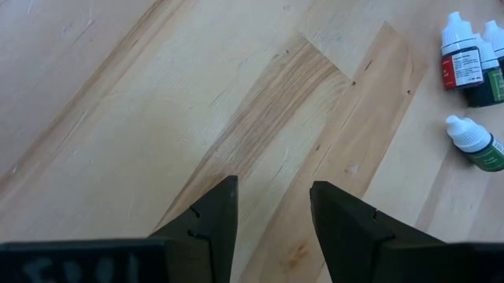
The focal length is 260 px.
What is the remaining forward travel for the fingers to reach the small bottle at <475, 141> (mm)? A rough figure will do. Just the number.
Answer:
50
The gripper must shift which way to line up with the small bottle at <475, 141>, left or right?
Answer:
right
